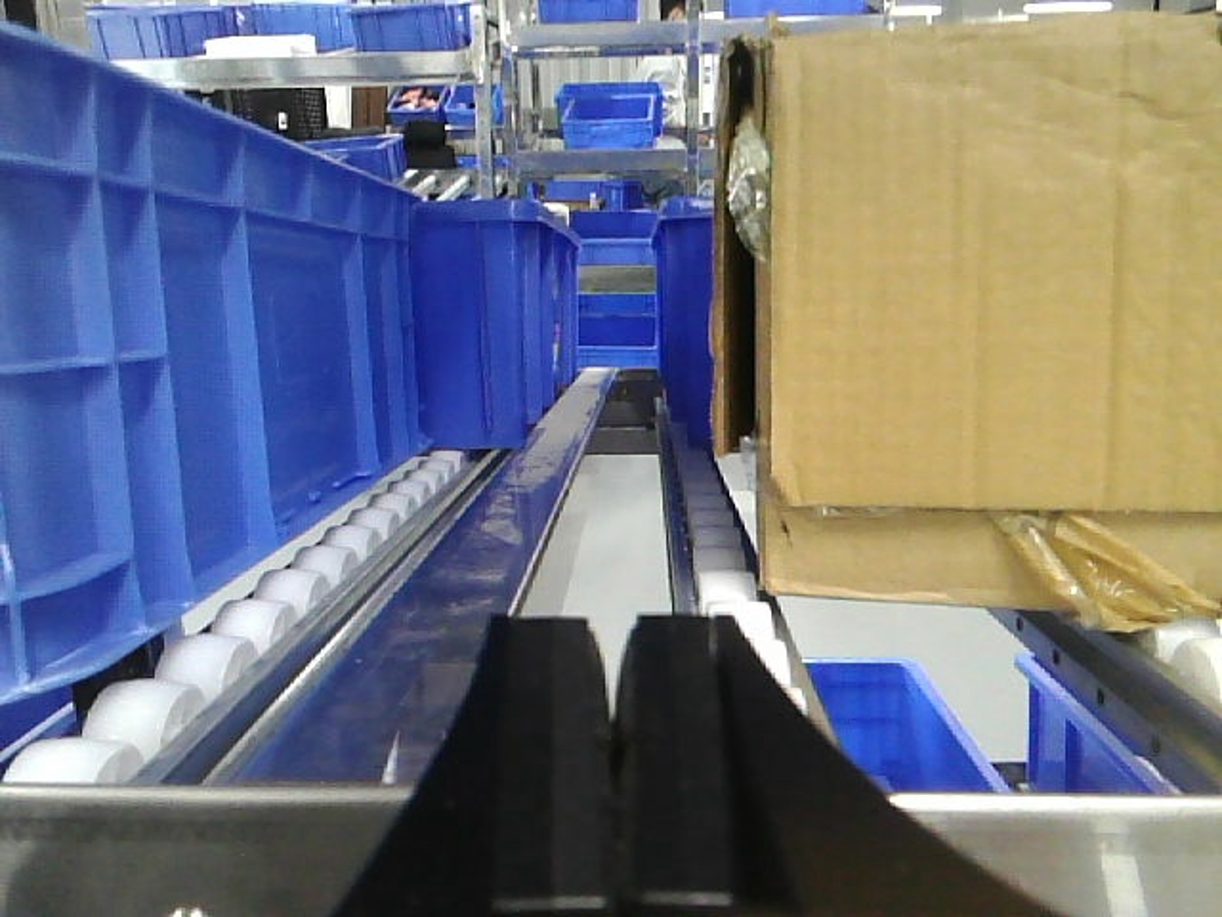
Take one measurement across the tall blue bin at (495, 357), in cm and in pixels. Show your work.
True size ~ 16.4 cm
Opposite edges: (489, 202), (499, 446)
Size in the image = sqrt((499 - 489)**2 + (446 - 202)**2) = 244 px
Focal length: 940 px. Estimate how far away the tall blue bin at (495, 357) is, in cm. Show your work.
Distance from the camera = focal length * true size / size in the image = 940 * 16.4 / 244 = 63.2 cm
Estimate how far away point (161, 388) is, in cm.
28.6
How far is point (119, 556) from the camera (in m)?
0.27
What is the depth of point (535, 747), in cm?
8.6
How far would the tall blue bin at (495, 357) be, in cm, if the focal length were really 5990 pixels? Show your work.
Distance from the camera = focal length * true size / size in the image = 5990 * 16.4 / 244 = 402.6 cm
